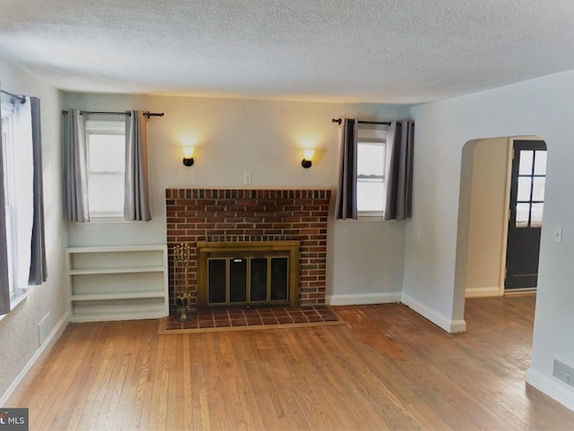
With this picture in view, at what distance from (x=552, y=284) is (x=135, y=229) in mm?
3825

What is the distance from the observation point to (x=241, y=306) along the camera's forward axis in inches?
192

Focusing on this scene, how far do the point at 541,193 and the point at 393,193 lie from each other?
84.0 inches

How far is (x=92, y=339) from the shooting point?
4059mm

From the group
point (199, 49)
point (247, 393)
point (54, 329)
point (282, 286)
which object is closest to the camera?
point (199, 49)

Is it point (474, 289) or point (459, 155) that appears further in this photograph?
point (474, 289)

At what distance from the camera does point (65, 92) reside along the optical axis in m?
4.29

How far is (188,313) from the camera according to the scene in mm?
4705

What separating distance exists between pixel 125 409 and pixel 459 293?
10.5 ft

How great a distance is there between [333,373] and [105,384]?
1.73 metres

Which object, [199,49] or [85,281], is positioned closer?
[199,49]

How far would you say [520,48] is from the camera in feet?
8.16

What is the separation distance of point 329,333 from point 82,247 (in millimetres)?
2646

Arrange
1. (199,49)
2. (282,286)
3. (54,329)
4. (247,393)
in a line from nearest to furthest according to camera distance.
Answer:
(199,49)
(247,393)
(54,329)
(282,286)

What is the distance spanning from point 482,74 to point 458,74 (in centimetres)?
17

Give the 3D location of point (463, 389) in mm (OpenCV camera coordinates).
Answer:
(1309, 1287, 3269)

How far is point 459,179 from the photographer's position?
424 centimetres

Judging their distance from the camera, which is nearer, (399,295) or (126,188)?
(126,188)

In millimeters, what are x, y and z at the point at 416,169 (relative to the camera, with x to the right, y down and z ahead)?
(1464, -527, 4996)

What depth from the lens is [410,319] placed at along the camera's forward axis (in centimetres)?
475

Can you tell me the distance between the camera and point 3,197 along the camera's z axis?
2470 mm

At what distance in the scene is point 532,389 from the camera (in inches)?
130

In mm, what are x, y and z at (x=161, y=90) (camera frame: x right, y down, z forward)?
(-1190, -1189, 4153)
